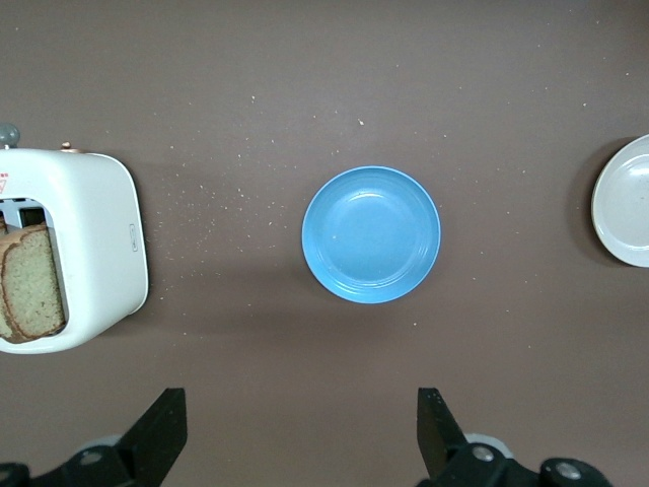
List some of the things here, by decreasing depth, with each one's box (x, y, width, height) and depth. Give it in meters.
blue plate: [302, 166, 139, 137], 0.575 m
white plate: [592, 135, 57, 132], 0.565 m
white toaster: [0, 145, 148, 209], 0.432 m
bread slice: [0, 223, 65, 120], 0.379 m

